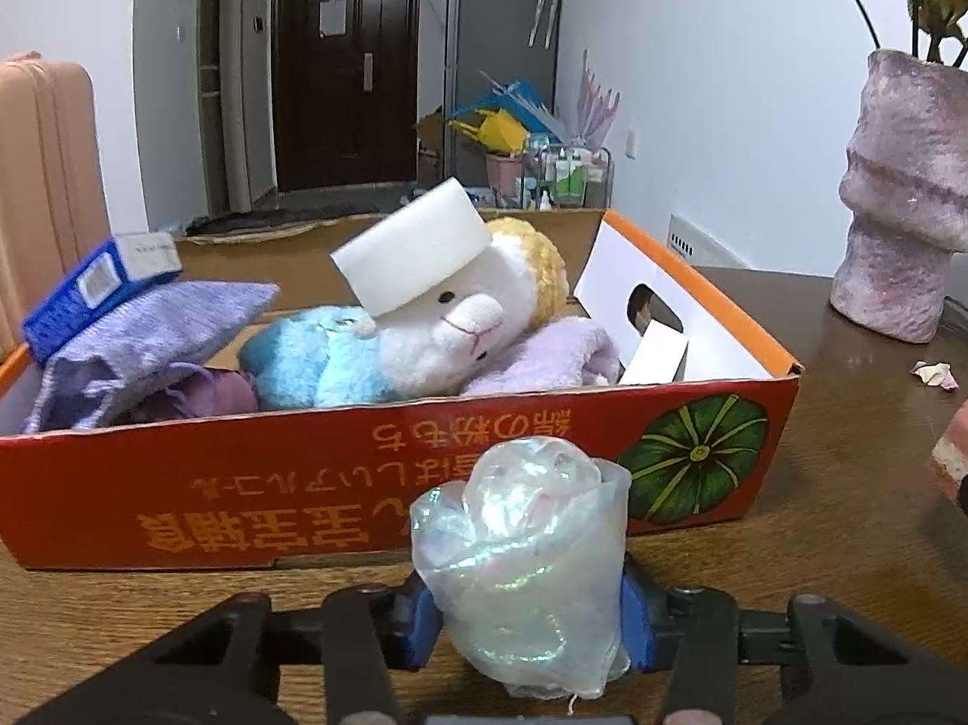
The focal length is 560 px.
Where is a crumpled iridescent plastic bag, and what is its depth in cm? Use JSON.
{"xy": [528, 556], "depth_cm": 11.7}
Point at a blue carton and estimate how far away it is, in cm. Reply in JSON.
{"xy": [95, 284], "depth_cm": 17.5}
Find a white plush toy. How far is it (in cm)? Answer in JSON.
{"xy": [454, 333], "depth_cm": 20.7}
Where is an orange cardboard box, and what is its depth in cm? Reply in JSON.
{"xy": [357, 482], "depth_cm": 16.7}
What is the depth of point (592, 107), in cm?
191.1
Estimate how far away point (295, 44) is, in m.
3.334
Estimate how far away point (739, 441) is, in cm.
19.3
